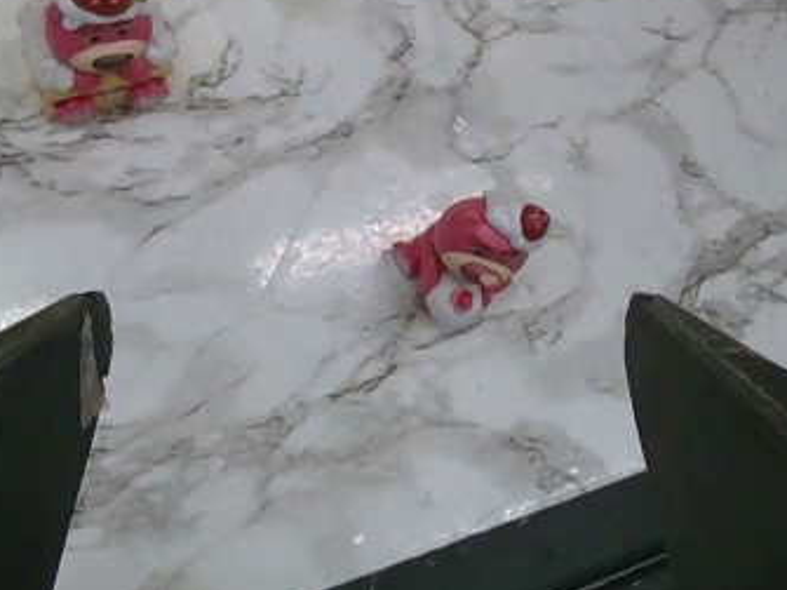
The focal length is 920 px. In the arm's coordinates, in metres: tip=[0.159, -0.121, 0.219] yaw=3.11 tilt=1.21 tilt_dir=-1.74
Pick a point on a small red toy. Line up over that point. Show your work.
Small red toy: pixel (461, 262)
Going straight down, the gripper lands at: (203, 421)
Error right in the image ≈ 0.087 m
Error up in the image ≈ 0.057 m
Image right, in the arm's axes = (cos(yaw), sin(yaw)) = (cos(3.11), sin(3.11)) = (-1.000, 0.032)
Image up, in the arm's axes = (-sin(yaw), cos(yaw)) = (-0.032, -1.000)
Move = error right · image right + error up · image up = 0.087 · (-1.000, 0.032) + 0.057 · (-0.032, -1.000) = (-0.089, -0.054) m
New position = tip + move = (0.159, -0.121) + (-0.089, -0.054) = (0.070, -0.175) m
Length of the move = √((-0.089)² + (-0.054)²) = 0.104 m
Lined up already (within 0.02 m)? 0.104 ≥ 0.02, so no
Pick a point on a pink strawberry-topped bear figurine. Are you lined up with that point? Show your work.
Pink strawberry-topped bear figurine: pixel (97, 38)
Going straight down, the gripper lands at: (203, 421)
Error right in the image ≈ -0.049 m
Error up in the image ≈ 0.124 m
Image right, in the arm's axes = (cos(yaw), sin(yaw)) = (cos(3.11), sin(3.11)) = (-1.000, 0.032)
Image up, in the arm's axes = (-sin(yaw), cos(yaw)) = (-0.032, -1.000)
Move = error right · image right + error up · image up = -0.049 · (-1.000, 0.032) + 0.124 · (-0.032, -1.000) = (0.045, -0.126) m
New position = tip + move = (0.159, -0.121) + (0.045, -0.126) = (0.204, -0.247) m
Length of the move = √(0.045² + (-0.126)²) = 0.134 m
Lined up (within 0.02 m)? 0.134 ≥ 0.02, so no
